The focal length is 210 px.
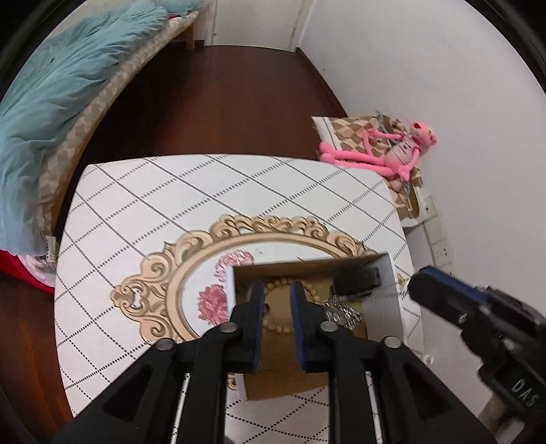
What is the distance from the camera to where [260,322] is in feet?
0.288

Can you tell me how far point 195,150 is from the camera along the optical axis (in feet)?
2.765

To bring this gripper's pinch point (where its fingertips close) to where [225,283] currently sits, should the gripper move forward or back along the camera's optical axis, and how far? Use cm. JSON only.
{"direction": "forward", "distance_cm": 10.3}

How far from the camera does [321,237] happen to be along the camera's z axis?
28.4cm

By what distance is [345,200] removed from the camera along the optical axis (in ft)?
1.048

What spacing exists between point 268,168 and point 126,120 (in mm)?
1098

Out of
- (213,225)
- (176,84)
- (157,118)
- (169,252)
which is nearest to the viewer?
(169,252)

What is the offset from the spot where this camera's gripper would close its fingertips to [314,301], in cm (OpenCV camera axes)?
(4.9, 4.9, 11.0)

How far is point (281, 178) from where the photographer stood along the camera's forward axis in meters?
0.307

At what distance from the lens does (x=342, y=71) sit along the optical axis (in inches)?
40.57

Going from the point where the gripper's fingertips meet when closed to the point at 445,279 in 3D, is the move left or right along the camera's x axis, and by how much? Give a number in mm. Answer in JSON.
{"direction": "right", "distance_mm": 95}

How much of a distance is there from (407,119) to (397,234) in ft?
2.225

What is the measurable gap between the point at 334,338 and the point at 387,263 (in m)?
0.177

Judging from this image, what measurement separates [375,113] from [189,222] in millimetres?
940

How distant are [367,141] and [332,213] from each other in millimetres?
611

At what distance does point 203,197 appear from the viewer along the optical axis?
10.59 inches

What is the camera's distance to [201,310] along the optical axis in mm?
215

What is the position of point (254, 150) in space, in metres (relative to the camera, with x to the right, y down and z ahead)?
(-0.092, -0.374, 0.913)

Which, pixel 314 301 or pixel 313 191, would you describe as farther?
pixel 313 191

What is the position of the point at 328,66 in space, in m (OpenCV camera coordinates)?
(0.403, -1.242, 1.171)

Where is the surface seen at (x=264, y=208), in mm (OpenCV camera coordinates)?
(-13, -32, 282)

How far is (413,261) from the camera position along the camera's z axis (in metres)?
0.713

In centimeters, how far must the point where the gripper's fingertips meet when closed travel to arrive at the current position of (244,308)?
3.6

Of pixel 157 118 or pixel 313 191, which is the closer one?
pixel 313 191

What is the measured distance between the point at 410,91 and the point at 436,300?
3.095 ft

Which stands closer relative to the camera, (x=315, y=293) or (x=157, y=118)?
(x=315, y=293)

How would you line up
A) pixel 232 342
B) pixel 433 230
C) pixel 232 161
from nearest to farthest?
pixel 232 342
pixel 232 161
pixel 433 230
